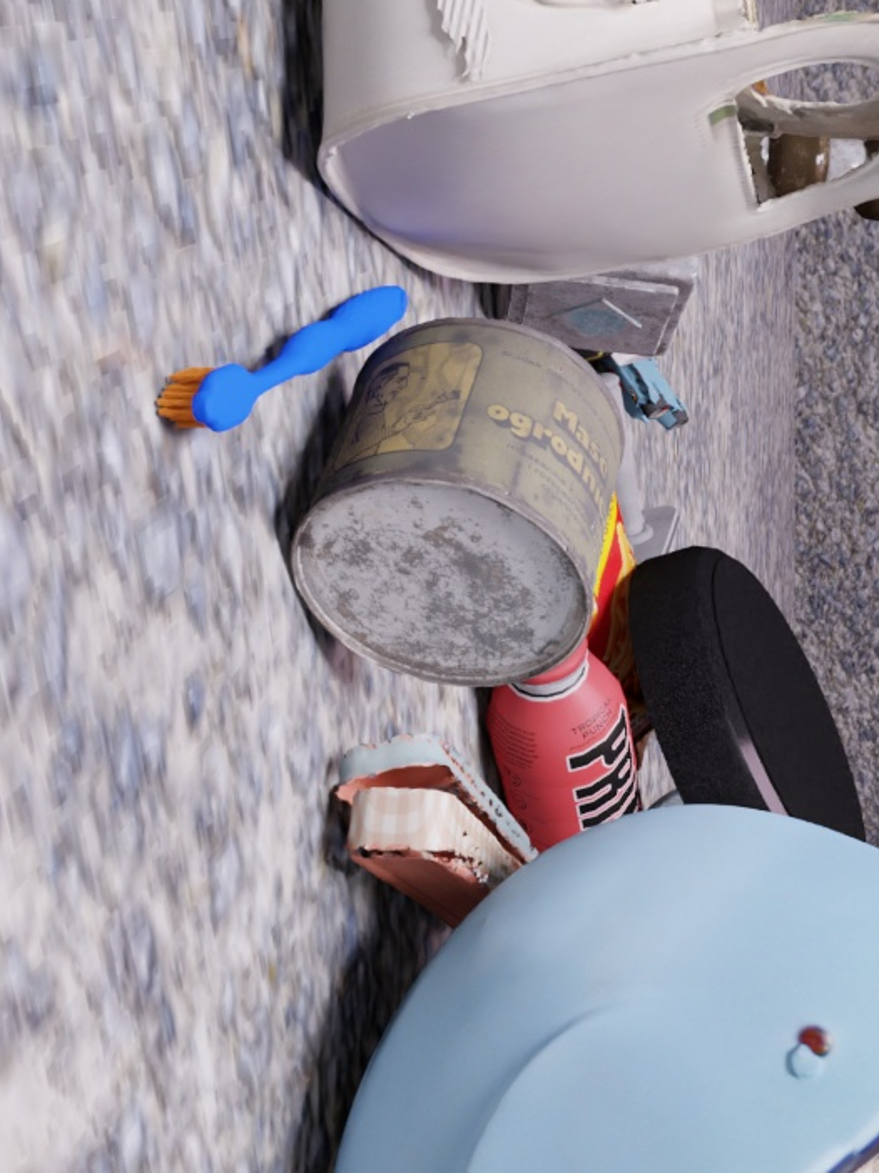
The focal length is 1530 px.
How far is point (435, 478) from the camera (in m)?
0.433
